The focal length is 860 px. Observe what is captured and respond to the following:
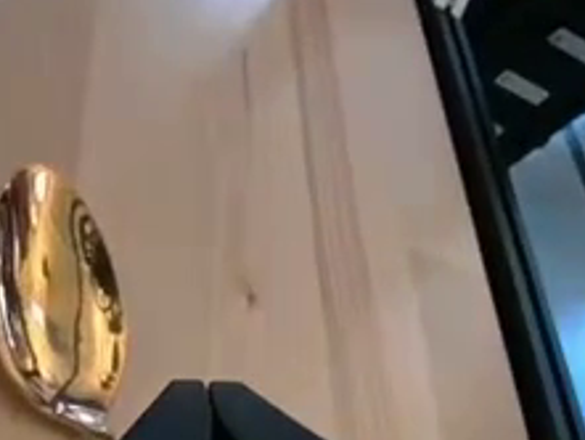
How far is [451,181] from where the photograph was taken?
0.403m

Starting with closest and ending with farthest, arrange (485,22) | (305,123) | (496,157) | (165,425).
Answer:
(165,425) → (305,123) → (496,157) → (485,22)

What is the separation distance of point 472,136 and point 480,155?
11 mm

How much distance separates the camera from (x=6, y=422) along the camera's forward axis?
199 mm

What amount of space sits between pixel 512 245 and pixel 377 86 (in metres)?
0.092

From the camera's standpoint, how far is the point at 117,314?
0.723 ft

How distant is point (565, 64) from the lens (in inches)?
26.02

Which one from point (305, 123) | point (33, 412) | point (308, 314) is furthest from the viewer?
point (305, 123)

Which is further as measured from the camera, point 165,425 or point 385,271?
point 385,271

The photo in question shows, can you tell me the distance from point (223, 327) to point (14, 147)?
0.085 metres

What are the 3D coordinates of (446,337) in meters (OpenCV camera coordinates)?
(0.054, 0.044, 0.333)

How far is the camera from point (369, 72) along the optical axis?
1.356 feet

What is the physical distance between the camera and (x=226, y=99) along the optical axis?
0.334m

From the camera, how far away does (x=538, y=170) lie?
2378mm

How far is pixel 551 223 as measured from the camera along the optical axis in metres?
2.248

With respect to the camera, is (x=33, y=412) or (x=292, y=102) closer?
(x=33, y=412)

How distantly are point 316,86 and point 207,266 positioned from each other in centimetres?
13.2

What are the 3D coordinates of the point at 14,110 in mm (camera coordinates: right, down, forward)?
(-87, -35, 261)

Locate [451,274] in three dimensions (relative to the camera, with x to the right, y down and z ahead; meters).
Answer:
(0.060, 0.022, 0.360)

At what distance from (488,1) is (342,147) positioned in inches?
11.57

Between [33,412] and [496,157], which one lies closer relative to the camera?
[33,412]

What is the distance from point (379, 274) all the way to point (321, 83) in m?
0.097

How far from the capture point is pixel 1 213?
0.207 m
